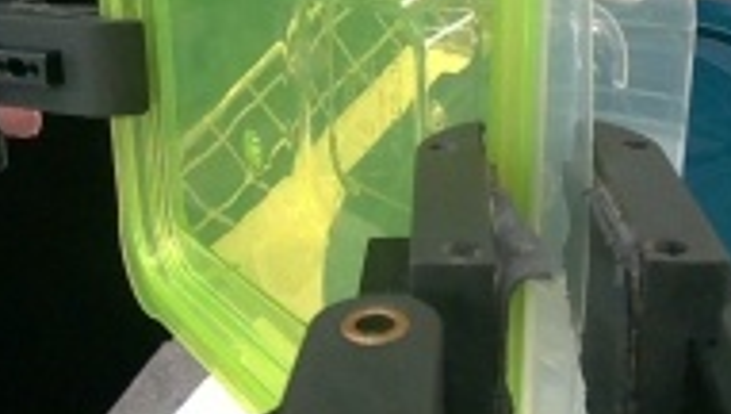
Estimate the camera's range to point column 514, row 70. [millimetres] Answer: About 90 millimeters.
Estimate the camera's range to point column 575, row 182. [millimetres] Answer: About 93 millimeters.
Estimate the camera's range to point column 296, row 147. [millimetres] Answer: About 188 millimeters.
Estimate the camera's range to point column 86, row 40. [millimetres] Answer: About 202 millimeters.
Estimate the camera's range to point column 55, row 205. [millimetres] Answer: About 1243 millimeters.
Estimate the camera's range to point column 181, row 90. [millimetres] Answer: About 210 millimeters.
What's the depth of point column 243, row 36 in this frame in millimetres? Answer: About 191 millimeters.
